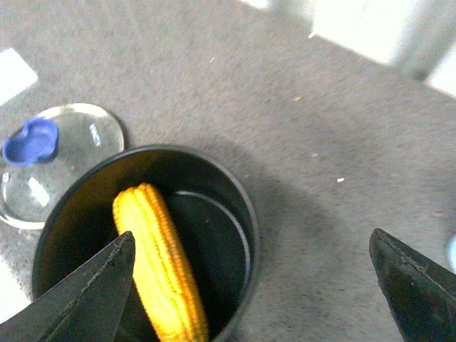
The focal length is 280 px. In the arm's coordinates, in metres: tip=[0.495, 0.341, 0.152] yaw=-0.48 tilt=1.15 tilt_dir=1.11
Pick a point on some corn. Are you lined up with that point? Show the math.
Corn: pixel (164, 279)
Spot straight below the gripper: (246, 303)
Offset right in the image ≈ -0.065 m
Offset up in the image ≈ 0.024 m
Image right, in the arm's axes = (cos(yaw), sin(yaw)) = (cos(-0.48), sin(-0.48)) = (0.887, -0.462)
Image up, in the arm's axes = (-sin(yaw), cos(yaw)) = (0.462, 0.887)
Move = offset right × image right + offset up × image up = -0.065 × (0.887, -0.462) + 0.024 × (0.462, 0.887) = (-0.047, 0.051) m
Target = tip + move = (0.495, 0.341) + (-0.047, 0.051) = (0.448, 0.392) m
Length of the move = √((-0.047)² + 0.051²) = 0.069 m
Lined up (within 0.02 m)? 0.069 ≥ 0.02, so no
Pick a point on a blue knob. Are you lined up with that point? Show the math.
Blue knob: pixel (33, 146)
Spot straight below the gripper: (246, 303)
Offset right in the image ≈ -0.230 m
Offset up in the image ≈ 0.165 m
Image right, in the arm's axes = (cos(yaw), sin(yaw)) = (cos(-0.48), sin(-0.48)) = (0.887, -0.462)
Image up, in the arm's axes = (-sin(yaw), cos(yaw)) = (0.462, 0.887)
Move = offset right × image right + offset up × image up = -0.230 × (0.887, -0.462) + 0.165 × (0.462, 0.887) = (-0.128, 0.253) m
Target = tip + move = (0.495, 0.341) + (-0.128, 0.253) = (0.367, 0.594) m
Length of the move = √((-0.128)² + 0.253²) = 0.284 m
Lined up (within 0.02 m)? 0.284 ≥ 0.02, so no
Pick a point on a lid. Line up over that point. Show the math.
Lid: pixel (68, 138)
Spot straight below the gripper: (246, 303)
Offset right in the image ≈ -0.221 m
Offset up in the image ≈ 0.205 m
Image right, in the arm's axes = (cos(yaw), sin(yaw)) = (cos(-0.48), sin(-0.48)) = (0.887, -0.462)
Image up, in the arm's axes = (-sin(yaw), cos(yaw)) = (0.462, 0.887)
Move = offset right × image right + offset up × image up = -0.221 × (0.887, -0.462) + 0.205 × (0.462, 0.887) = (-0.101, 0.284) m
Target = tip + move = (0.495, 0.341) + (-0.101, 0.284) = (0.394, 0.625) m
Length of the move = √((-0.101)² + 0.284²) = 0.301 m
Lined up already (within 0.02 m)? 0.301 ≥ 0.02, so no
